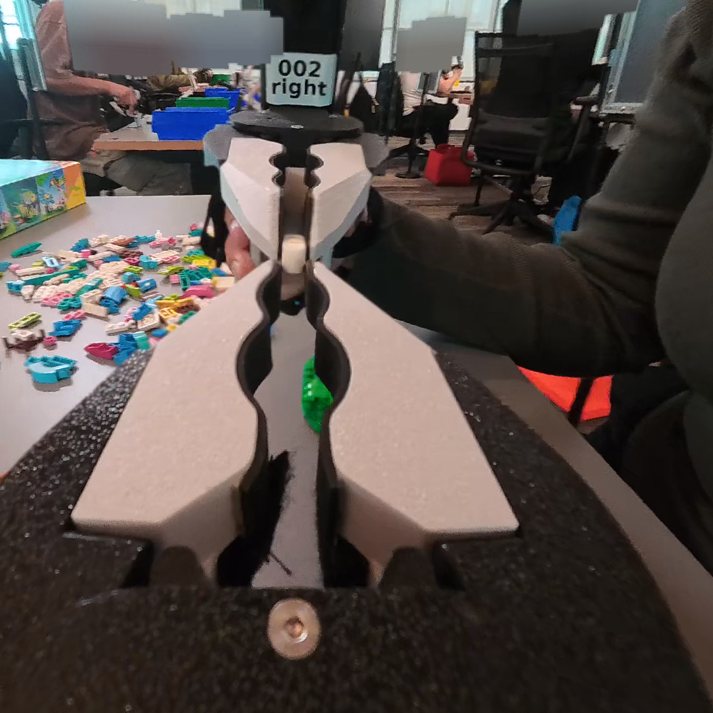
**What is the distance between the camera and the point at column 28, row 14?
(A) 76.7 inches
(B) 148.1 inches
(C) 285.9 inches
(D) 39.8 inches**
(B)

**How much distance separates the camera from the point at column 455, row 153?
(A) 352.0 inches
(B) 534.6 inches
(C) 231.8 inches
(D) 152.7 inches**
(D)

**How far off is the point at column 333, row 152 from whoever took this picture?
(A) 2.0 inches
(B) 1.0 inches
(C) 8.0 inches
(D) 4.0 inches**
(C)

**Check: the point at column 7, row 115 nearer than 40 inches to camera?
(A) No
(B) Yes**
(A)

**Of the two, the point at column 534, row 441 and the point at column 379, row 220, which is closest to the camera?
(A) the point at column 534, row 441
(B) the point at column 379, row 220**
(A)

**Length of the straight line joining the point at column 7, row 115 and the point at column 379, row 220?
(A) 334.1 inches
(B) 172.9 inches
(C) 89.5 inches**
(C)

